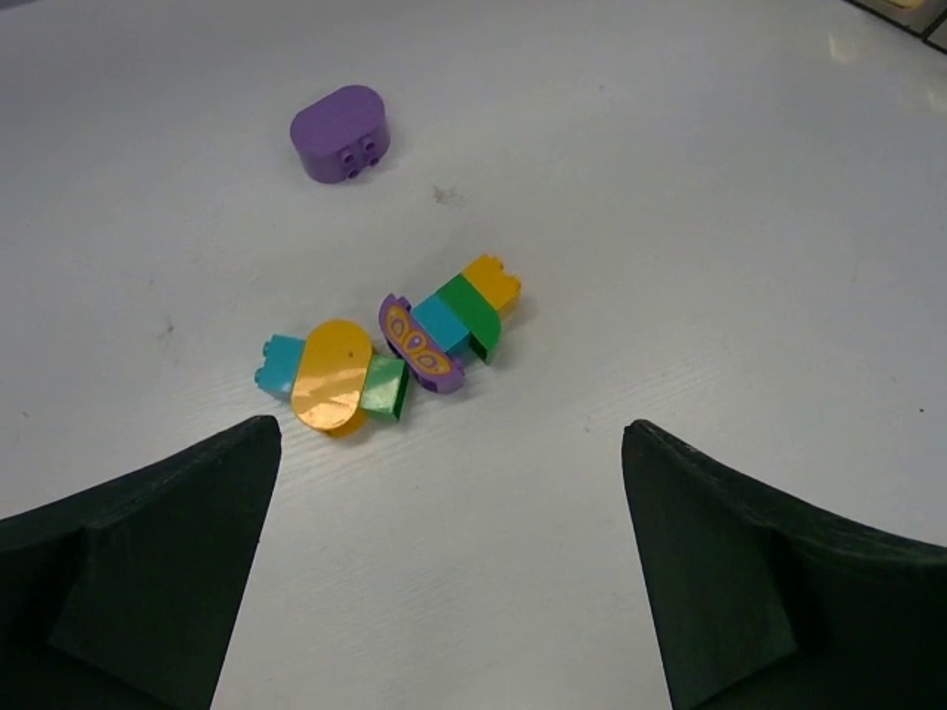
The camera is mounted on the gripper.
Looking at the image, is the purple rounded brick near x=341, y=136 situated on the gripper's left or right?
Left
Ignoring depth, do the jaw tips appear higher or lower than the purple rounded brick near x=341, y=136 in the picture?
Lower
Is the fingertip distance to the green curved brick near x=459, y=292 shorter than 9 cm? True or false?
False
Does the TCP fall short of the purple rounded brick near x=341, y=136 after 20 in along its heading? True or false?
False
